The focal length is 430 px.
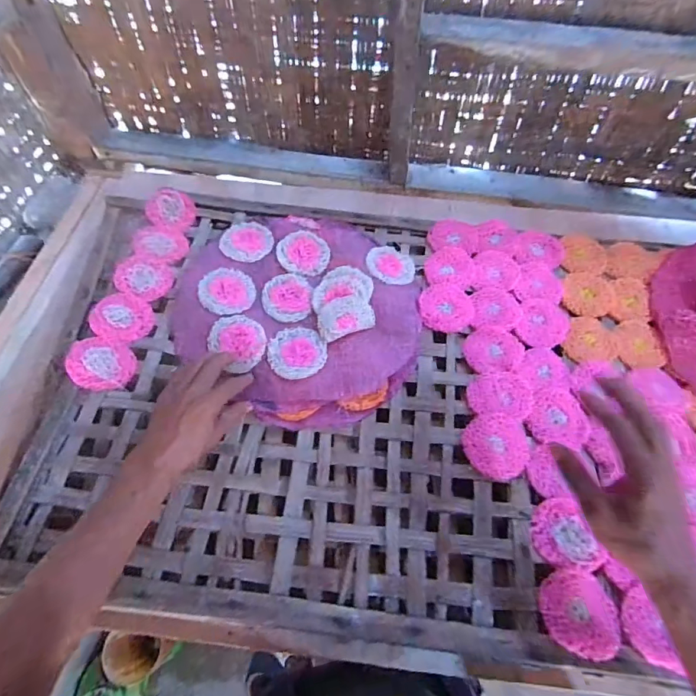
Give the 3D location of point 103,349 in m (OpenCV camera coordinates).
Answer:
(-0.319, 0.002, 0.545)

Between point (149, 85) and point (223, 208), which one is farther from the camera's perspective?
point (149, 85)

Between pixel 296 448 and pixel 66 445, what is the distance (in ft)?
0.890

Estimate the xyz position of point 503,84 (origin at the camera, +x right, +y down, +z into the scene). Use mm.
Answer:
(299, -511, 834)

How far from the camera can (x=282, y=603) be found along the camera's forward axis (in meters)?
0.429

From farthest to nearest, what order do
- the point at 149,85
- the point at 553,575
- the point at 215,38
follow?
the point at 149,85, the point at 215,38, the point at 553,575

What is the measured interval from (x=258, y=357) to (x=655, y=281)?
597 millimetres

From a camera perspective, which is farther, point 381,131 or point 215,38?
point 381,131

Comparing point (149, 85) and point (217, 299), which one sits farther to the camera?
point (149, 85)

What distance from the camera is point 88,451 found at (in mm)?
494

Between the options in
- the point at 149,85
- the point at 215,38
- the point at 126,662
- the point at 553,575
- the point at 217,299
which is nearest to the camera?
the point at 553,575

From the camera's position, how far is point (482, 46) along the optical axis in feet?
2.236

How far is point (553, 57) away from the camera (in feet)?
2.200

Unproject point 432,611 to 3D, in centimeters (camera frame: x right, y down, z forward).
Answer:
(8.5, 26.8, 43.7)

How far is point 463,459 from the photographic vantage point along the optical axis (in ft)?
1.702

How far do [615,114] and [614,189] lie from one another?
15.1 cm

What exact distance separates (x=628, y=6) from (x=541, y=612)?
3.060 feet

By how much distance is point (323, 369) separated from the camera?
0.559 m

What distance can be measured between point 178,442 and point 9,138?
2.585 feet

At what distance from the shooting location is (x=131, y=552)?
0.430 meters

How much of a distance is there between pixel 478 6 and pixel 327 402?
74.9 centimetres

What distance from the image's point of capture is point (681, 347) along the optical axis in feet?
2.002

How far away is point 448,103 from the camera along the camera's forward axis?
2.850 feet
